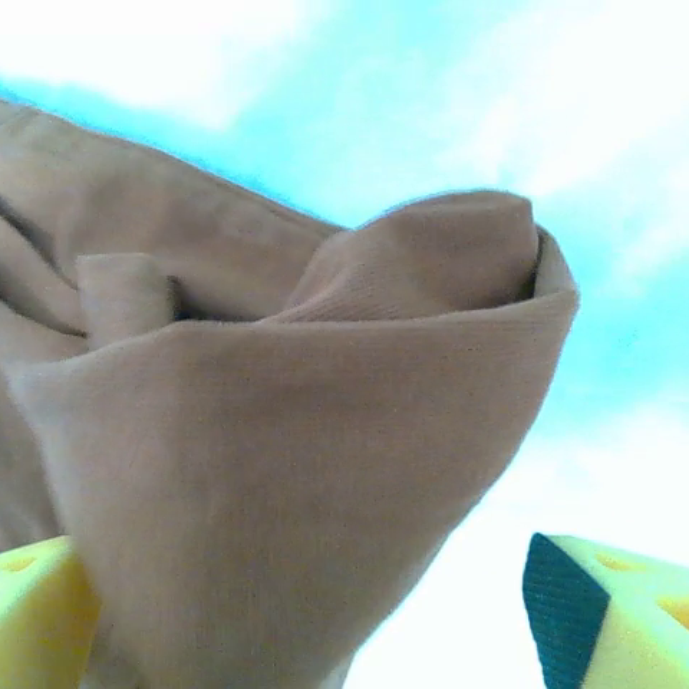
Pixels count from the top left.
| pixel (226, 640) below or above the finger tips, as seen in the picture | below |
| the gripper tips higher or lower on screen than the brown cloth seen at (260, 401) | lower |
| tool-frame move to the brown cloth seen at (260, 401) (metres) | 0.008 to the left, 0.033 up, 0.003 back |
